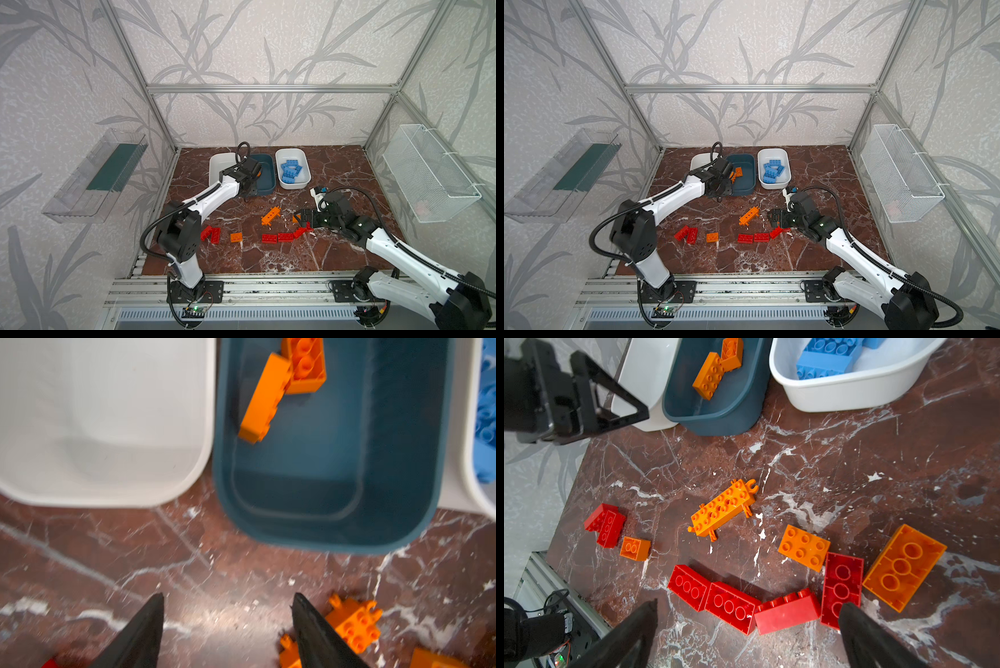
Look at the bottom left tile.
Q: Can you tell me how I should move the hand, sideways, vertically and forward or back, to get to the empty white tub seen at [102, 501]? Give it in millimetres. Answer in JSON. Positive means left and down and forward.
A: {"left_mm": 83, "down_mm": -26, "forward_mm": 55}
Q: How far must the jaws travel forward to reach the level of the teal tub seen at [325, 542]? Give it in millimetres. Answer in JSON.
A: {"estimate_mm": 46}
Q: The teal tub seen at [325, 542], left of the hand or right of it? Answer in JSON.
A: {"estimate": "right"}
